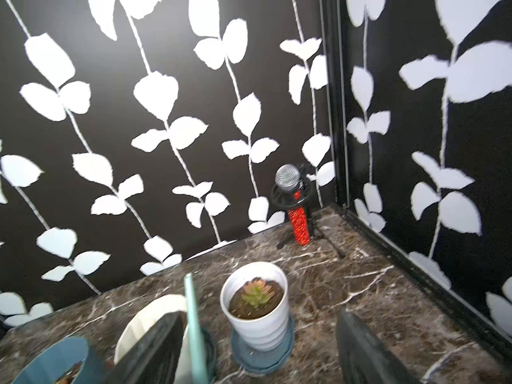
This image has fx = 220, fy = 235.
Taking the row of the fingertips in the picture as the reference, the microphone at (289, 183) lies above it.
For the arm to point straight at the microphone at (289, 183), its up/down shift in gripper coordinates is 9.3 centimeters down.
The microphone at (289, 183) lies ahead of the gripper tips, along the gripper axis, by 36.3 centimeters.
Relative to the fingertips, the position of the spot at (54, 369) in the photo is lower.
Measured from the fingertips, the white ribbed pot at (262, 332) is 32.6 centimeters away.
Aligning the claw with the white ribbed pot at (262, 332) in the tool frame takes 0.9 centimeters to the right and 27.5 centimeters down.
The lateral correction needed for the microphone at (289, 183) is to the right.
